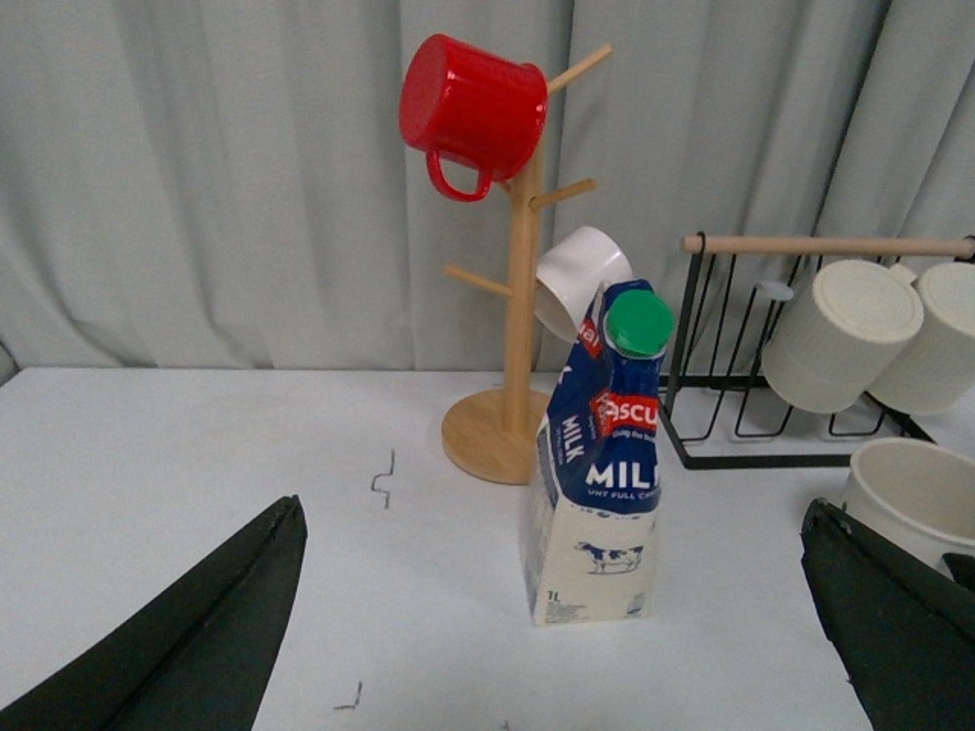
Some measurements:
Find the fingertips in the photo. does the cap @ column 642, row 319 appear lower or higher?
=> higher
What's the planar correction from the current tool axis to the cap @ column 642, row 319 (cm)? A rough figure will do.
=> right by 6 cm; down by 5 cm
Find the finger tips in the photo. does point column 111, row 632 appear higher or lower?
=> lower
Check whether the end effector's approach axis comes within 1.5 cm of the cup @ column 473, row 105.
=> no
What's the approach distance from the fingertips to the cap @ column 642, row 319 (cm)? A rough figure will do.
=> approx. 18 cm
